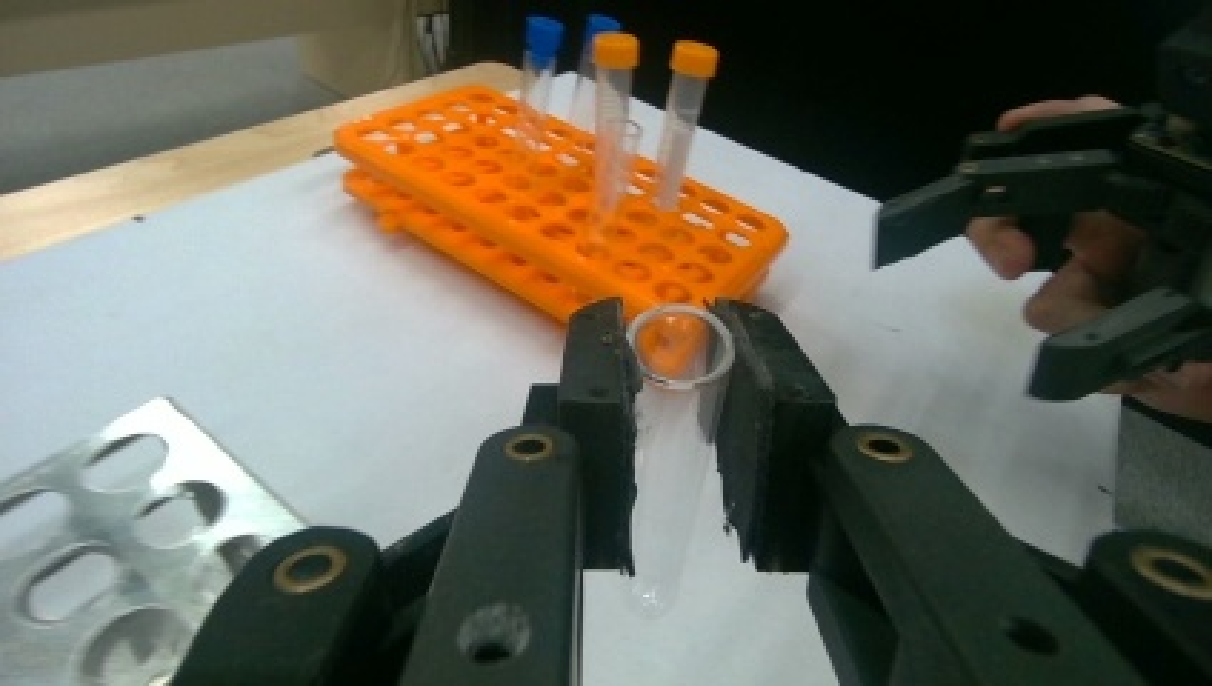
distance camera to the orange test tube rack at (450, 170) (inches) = 13.3
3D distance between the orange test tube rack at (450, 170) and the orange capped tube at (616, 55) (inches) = 4.4
